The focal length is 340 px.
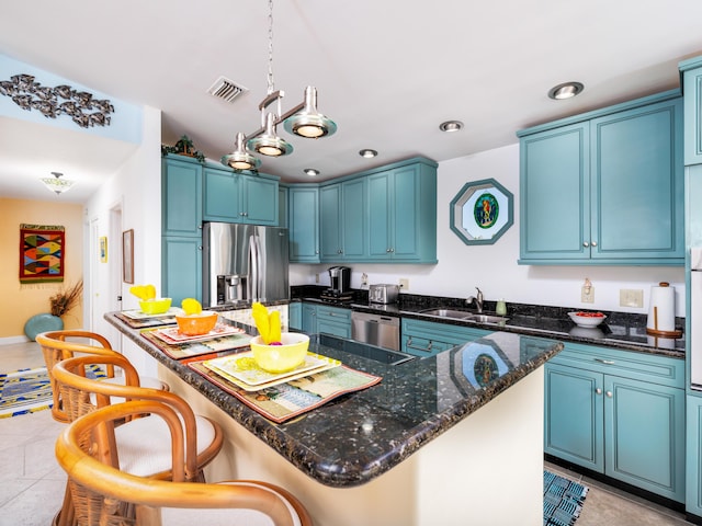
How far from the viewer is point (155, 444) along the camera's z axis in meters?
1.14

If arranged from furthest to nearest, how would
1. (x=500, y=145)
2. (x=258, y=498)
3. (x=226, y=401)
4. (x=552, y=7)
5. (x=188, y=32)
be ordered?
(x=500, y=145) > (x=188, y=32) > (x=552, y=7) > (x=226, y=401) > (x=258, y=498)

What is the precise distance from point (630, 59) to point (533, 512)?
2.28 meters

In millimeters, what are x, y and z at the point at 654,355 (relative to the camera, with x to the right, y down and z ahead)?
(1656, 506, 1870)

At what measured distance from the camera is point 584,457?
83.7 inches

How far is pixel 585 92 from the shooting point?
2.20 meters

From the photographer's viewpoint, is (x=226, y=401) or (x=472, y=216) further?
(x=472, y=216)

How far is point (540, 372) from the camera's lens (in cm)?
132

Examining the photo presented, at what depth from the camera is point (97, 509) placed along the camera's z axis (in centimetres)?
64

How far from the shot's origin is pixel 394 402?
76cm

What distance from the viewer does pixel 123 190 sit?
3.42 meters

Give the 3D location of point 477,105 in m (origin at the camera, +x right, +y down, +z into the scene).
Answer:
(0.90, -1.12, 2.43)

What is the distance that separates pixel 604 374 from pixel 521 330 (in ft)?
1.64

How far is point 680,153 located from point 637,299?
0.99m

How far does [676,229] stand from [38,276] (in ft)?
26.0

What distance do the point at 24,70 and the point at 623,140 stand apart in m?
4.00

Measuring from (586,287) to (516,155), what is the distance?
4.18 feet

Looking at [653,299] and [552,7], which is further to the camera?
[653,299]

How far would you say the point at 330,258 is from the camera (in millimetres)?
4312

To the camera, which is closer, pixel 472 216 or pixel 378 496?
pixel 378 496

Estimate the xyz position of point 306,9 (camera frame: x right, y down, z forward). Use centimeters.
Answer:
(-21, -119, 160)

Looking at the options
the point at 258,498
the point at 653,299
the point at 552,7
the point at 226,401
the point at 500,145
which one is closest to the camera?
the point at 258,498

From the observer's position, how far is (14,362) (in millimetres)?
4512
